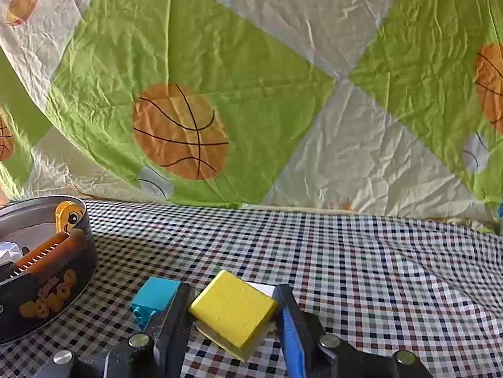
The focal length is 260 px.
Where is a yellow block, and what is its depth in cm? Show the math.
Location: (232, 313)
Edge pixels: (202, 291), (264, 335)
Apparent span = sqrt((264 - 202)^2 + (335 - 291)^2) = 76 px
Real span: about 3.0 cm
Distance = focal length * real span / apparent span = 260 * 3.0 / 76 = 10.3 cm
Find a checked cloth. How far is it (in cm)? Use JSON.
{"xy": [442, 292], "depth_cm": 21.4}
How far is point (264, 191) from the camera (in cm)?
40.7
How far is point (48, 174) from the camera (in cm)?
47.4
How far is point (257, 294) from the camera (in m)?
0.102
